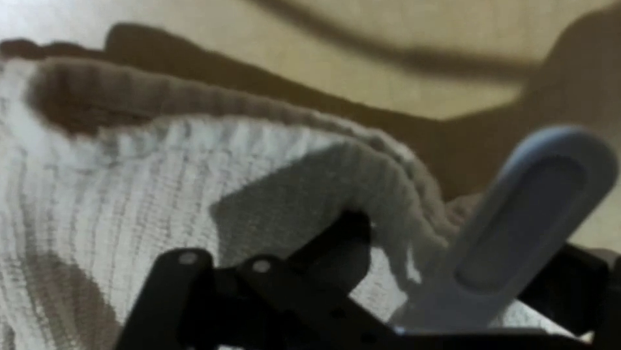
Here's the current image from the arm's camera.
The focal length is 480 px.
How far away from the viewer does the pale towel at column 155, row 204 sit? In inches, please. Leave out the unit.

5

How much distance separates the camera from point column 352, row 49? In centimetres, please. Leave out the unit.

13

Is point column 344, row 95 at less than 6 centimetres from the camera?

no

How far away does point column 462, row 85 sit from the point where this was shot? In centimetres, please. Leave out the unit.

14

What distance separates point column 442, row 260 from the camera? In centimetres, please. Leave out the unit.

13

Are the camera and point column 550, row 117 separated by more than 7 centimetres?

yes

